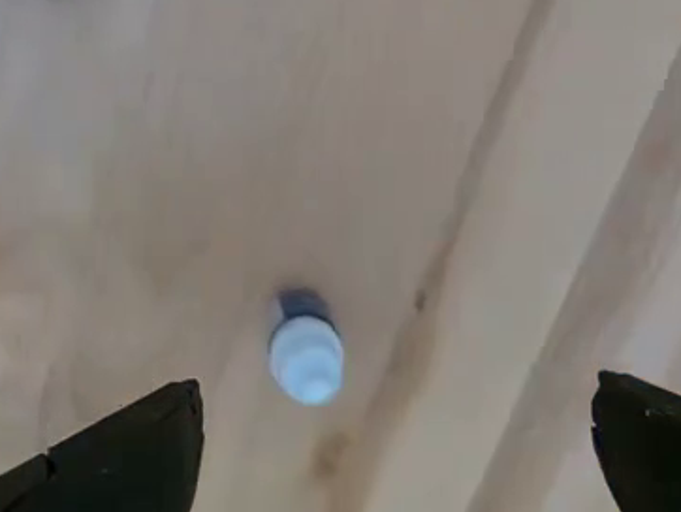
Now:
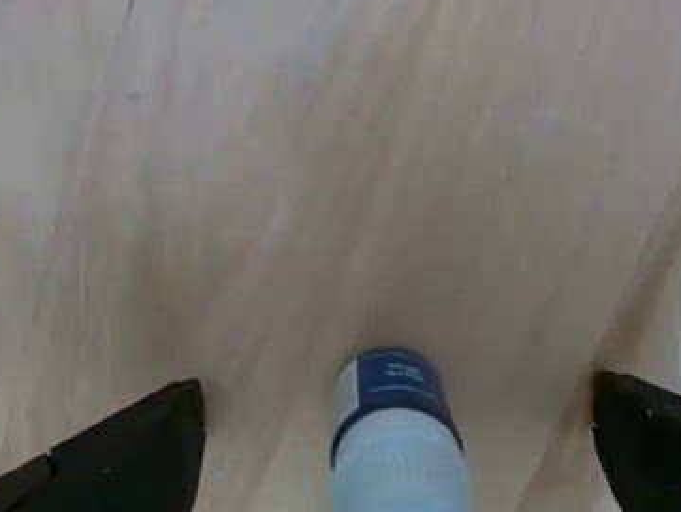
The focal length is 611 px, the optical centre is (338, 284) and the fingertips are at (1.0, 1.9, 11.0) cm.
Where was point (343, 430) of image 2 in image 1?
[274, 332]
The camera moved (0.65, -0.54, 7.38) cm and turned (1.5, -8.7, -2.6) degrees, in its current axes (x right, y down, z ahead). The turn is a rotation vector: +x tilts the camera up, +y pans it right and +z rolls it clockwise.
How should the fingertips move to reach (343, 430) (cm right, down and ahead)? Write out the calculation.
Same point in image 1: (274, 332)
Lens distortion: small
With the camera's turn undone = (274, 332) rotated by (-1.5, 8.7, 2.6) degrees = (364, 347)
Parallax in y = 347 - 430 = -83 px
Pixels from centre = 347 - 284 = 63 px
Depth = (focal length * move down - pixels from centre * move ahead) / parallax = (611 * (-0.54) - 63 * 7.38) / (-83) = (-329.94 - 464.94) / (-83) = -794.88 / (-83) = 9.6 cm
Right of the camera = (x - centre x) * depth / focal length = (343 - 338) * 9.6 / 611 = 0.1 cm
Down from the camera = (y - centre y) * depth / focal length = (430 - 284) * 9.6 / 611 = 2.3 cm
From the fingertips = (right, down, depth) - fingertips = (0.1, 2.3, 9.6) - (1.0, 1.9, 11.0) = (-0.9, 0.4, -1.4) cm
Between the fingers? yes
